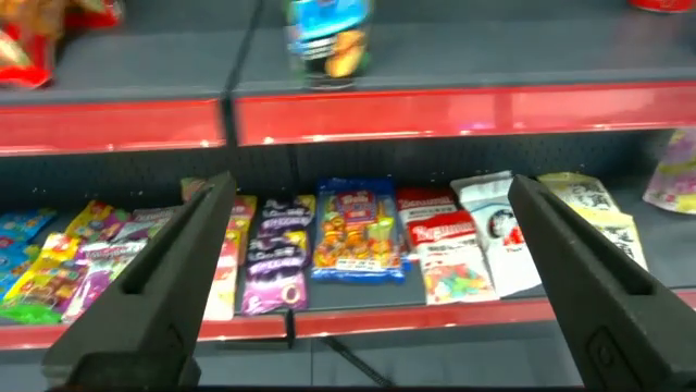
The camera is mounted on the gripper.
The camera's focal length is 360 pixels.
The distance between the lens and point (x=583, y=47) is 35.1 cm.
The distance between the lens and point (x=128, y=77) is 32.7 cm.
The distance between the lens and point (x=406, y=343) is 96.3 cm.
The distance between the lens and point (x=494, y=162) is 77.9 cm.
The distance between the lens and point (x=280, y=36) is 38.5 cm.
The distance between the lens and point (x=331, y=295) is 61.8 cm.
